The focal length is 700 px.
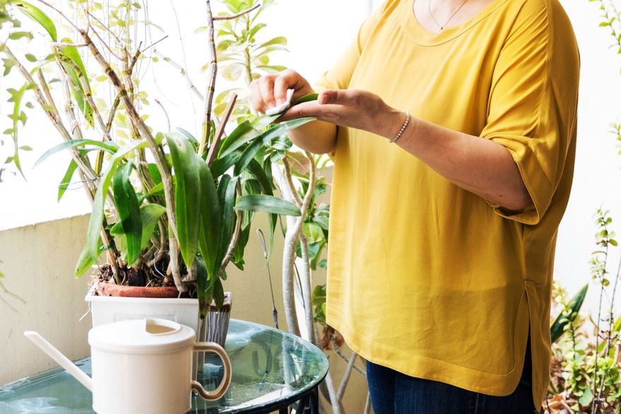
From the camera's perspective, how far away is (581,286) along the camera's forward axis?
7.95 feet

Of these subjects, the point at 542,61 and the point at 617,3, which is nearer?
the point at 542,61

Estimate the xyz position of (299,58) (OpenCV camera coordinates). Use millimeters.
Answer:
(-42, -550, 2578)

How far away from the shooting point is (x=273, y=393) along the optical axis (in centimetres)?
115

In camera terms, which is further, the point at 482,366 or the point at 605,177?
the point at 605,177

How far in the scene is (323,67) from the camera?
8.52 ft

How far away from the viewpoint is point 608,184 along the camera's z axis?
231 centimetres

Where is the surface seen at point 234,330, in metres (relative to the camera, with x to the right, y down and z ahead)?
(-0.16, 0.26, 1.48)

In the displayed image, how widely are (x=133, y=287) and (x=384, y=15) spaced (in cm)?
61

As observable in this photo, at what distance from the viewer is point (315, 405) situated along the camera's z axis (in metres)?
1.38

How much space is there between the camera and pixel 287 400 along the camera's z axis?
1127 mm

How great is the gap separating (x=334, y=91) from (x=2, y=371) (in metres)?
0.87

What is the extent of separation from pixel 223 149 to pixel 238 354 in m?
0.46

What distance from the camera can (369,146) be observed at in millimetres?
1103

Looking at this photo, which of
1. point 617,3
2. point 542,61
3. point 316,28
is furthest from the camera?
point 316,28

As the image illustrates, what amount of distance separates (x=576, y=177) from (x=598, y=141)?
149 mm

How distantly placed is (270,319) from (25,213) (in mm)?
856

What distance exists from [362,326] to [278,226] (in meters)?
1.05

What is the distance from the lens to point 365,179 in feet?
3.65

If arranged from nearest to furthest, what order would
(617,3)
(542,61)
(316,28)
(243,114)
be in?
1. (542,61)
2. (243,114)
3. (617,3)
4. (316,28)

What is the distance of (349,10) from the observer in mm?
2754

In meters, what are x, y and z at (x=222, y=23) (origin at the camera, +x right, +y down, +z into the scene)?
(-0.21, -0.44, 1.68)

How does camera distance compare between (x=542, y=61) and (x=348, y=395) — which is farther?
(x=348, y=395)
